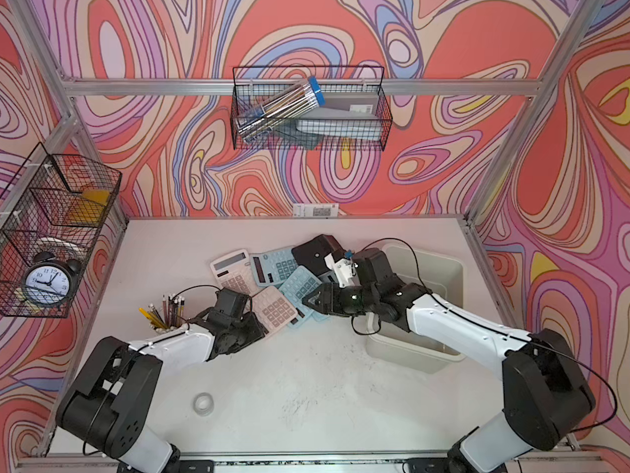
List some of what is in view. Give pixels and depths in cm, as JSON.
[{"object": "pencil tube blue cap", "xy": [306, 97], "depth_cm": 79.1}, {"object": "clear tape roll", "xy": [202, 404], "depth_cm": 84.5}, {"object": "yellow sticky notes", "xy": [88, 211], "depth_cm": 80.4}, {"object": "grey stapler", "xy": [332, 123], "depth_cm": 89.5}]
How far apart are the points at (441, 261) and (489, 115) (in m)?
0.435
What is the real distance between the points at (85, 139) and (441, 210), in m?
1.130
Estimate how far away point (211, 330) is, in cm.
67.2
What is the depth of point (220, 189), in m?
1.181
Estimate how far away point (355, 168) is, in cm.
113.5
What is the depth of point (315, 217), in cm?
125.6
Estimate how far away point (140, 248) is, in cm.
130.6
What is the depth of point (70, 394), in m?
0.464
